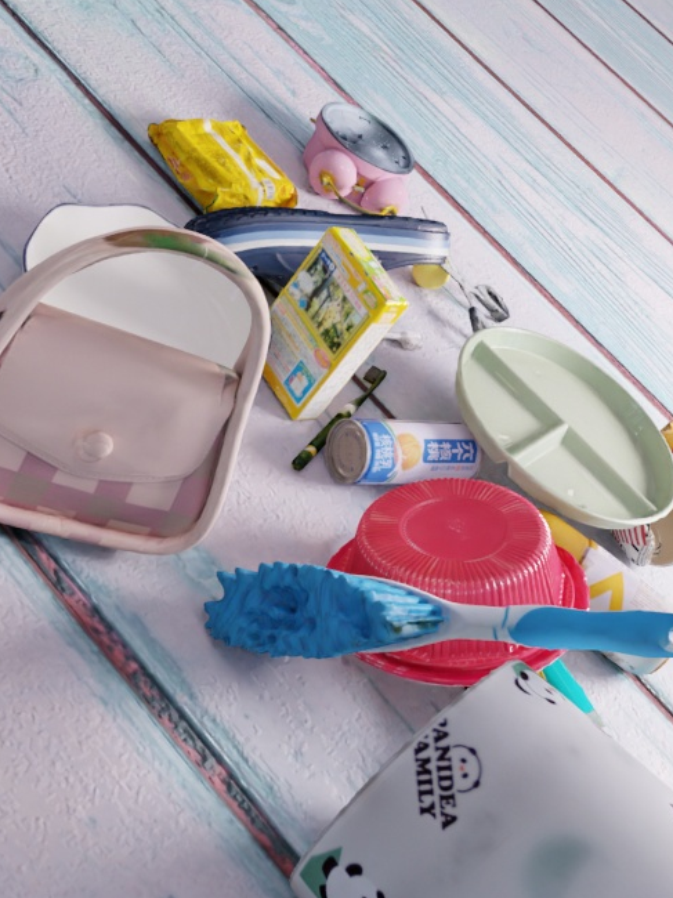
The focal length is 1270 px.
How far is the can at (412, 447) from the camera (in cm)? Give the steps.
Endpoints: (323, 451), (480, 451)
Real span ~ 12.9 cm
Span in pixels = 480 - 323 = 157 px
Distance from the camera = focal length * real span / span in pixels = 1270 * 12.9 / 157 = 104.4 cm
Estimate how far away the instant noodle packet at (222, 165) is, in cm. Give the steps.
Endpoints: (149, 125), (295, 205)
Real span ~ 16.0 cm
Span in pixels = sqrt((295 - 149)**2 + (205 - 125)**2) = 166 px
Distance from the camera = focal length * real span / span in pixels = 1270 * 16.0 / 166 = 122.4 cm
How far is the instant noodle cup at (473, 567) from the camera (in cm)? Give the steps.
Endpoints: (327, 567), (581, 569)
Real span ~ 18.0 cm
Span in pixels = sqrt((581 - 327)**2 + (569 - 567)**2) = 254 px
Distance from the camera = focal length * real span / span in pixels = 1270 * 18.0 / 254 = 90.0 cm
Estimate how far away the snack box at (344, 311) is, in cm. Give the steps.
Endpoints: (375, 257), (270, 389)
Real span ~ 13.6 cm
Span in pixels = sqrt((375 - 270)**2 + (389 - 257)**2) = 169 px
Distance from the camera = focal length * real span / span in pixels = 1270 * 13.6 / 169 = 102.2 cm
